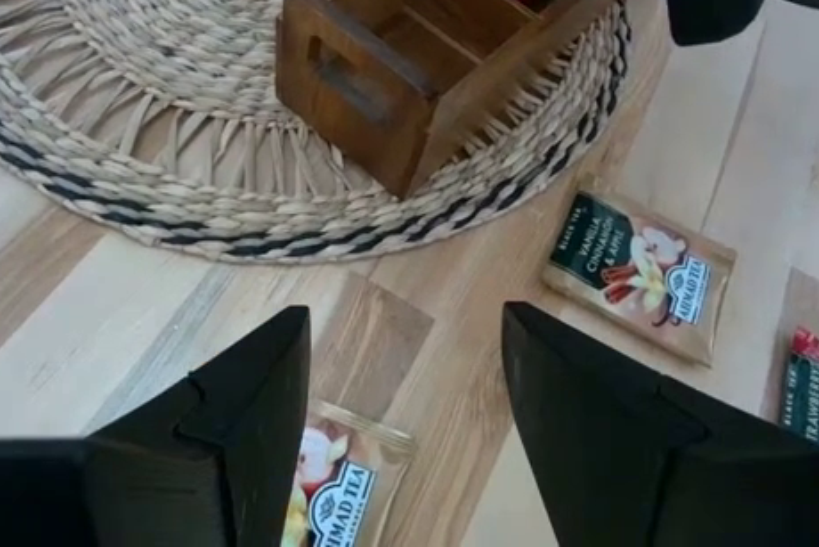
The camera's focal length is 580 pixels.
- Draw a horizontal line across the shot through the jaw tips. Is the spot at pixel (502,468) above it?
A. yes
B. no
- B. no
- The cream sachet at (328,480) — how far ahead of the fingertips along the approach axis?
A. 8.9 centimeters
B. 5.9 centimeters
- B. 5.9 centimeters
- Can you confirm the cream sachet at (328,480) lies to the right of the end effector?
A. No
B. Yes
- A. No
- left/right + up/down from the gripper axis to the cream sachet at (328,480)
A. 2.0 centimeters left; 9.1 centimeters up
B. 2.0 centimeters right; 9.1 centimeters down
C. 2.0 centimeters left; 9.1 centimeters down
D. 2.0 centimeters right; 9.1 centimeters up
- C. 2.0 centimeters left; 9.1 centimeters down
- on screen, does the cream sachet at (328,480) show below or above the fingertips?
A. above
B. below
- B. below
